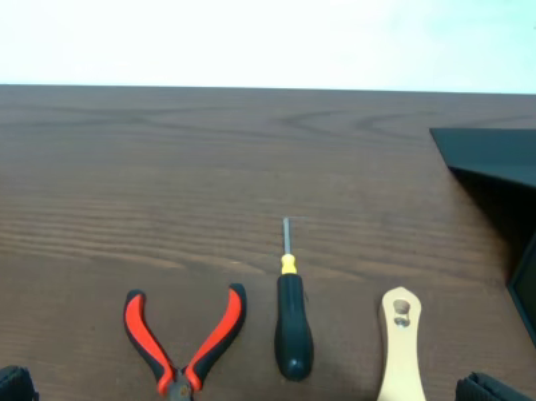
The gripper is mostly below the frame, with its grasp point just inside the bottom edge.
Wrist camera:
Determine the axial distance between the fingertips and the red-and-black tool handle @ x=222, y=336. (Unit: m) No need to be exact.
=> 0.15
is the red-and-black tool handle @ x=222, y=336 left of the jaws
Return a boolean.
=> true
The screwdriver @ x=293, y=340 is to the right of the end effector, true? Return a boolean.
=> true
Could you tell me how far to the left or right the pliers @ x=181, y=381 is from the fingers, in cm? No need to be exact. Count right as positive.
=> -4
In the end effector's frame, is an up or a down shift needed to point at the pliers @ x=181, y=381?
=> down
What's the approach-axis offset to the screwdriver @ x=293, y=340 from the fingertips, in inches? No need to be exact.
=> 6
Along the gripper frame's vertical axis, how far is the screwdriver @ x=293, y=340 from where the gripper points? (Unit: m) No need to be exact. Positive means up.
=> -0.10
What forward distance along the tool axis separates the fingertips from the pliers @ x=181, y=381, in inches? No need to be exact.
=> 5
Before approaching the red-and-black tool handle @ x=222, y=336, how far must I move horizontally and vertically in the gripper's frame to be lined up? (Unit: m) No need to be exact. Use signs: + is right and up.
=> (-0.02, -0.10)
